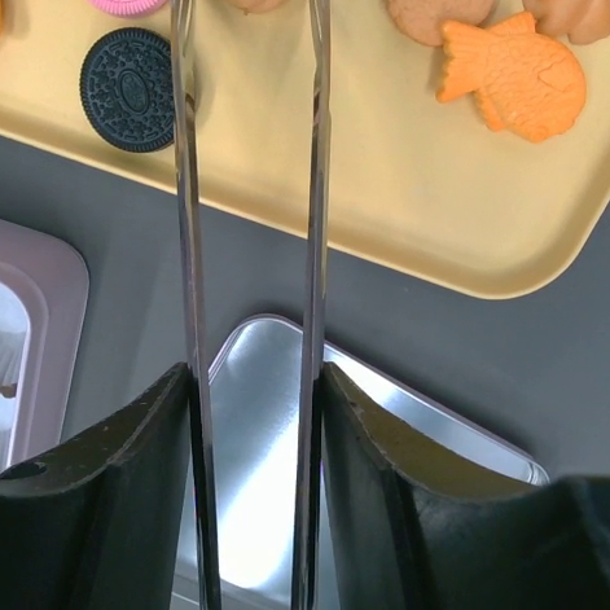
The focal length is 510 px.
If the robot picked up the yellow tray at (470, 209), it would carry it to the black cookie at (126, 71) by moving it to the left in the frame.
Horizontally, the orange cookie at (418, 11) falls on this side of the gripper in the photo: right
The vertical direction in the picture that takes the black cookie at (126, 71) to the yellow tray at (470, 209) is down.
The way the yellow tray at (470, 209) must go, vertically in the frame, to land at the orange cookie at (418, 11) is up.
